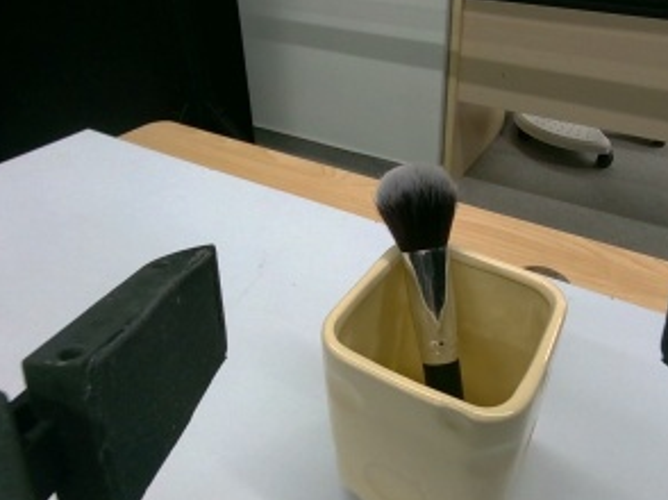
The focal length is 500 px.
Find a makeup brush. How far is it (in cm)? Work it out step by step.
Position in the image: (416, 187)
Endpoints: (414, 164), (421, 357)
Apparent size = sqrt((421 - 414)^2 + (357 - 164)^2) = 193 px
True size ≈ 8.4 cm
Distance = focal length * true size / apparent size = 500 * 8.4 / 193 = 21.8 cm
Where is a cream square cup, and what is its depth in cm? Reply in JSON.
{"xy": [430, 448], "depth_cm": 17.2}
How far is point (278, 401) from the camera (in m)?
0.284
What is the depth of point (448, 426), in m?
0.161
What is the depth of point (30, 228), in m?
0.423
